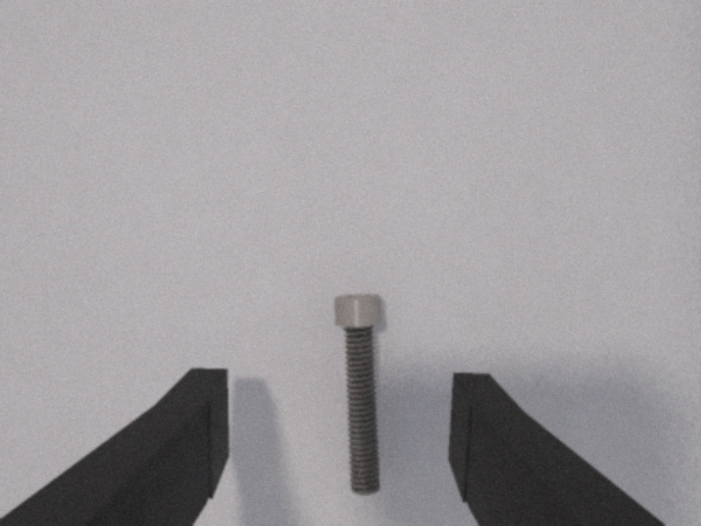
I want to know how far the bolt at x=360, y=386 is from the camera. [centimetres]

14.4

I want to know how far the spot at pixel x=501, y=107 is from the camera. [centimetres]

14.7

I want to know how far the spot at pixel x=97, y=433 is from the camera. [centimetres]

16.4

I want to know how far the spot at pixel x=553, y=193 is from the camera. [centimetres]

14.5

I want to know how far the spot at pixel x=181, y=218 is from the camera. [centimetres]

16.0

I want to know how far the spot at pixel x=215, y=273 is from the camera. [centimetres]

15.9

